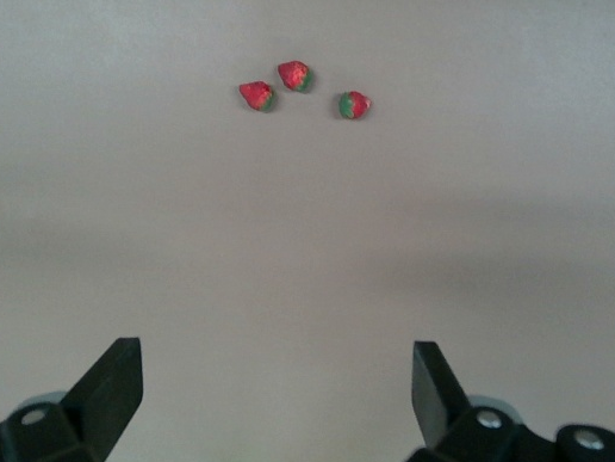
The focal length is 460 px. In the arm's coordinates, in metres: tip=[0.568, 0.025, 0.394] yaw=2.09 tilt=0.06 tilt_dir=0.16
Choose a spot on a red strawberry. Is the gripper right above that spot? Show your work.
Red strawberry: pixel (256, 92)
Going straight down, the gripper lands at: (306, 176)
Gap right in the picture ≈ -0.053 m
Gap up in the picture ≈ 0.098 m
Picture right, in the arm's axes = (cos(yaw), sin(yaw)) = (cos(2.09), sin(2.09)) = (-0.496, 0.868)
Picture up, in the arm's axes = (-sin(yaw), cos(yaw)) = (-0.868, -0.496)
Move = gap right × picture right + gap up × picture up = -0.053 × (-0.496, 0.868) + 0.098 × (-0.868, -0.496) = (-0.059, -0.095) m
Target = tip + move = (0.568, 0.025) + (-0.059, -0.095) = (0.509, -0.070) m
Length of the move = √((-0.059)² + (-0.095)²) = 0.112 m
Lined up (within 0.02 m)? 0.112 ≥ 0.02, so no
